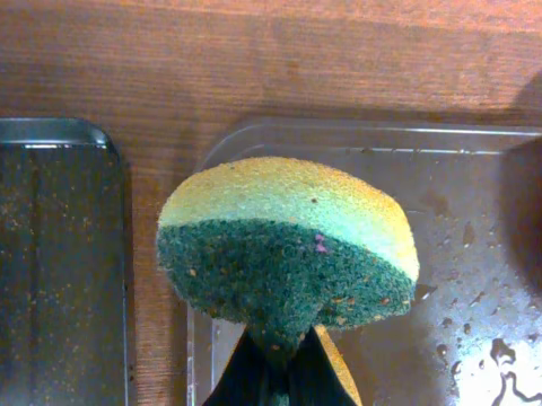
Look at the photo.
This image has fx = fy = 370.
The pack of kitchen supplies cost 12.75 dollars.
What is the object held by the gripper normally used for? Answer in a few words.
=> Scrubbing and washing dishes
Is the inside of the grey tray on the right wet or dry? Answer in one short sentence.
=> It is wet, with drops of water on it.
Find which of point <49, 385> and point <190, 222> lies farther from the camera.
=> point <49, 385>
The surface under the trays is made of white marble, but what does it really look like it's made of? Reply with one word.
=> Wood
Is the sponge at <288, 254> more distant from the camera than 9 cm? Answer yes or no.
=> no
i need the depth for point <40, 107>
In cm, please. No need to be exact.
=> 22 cm
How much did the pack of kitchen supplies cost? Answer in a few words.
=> 12.75 dollars
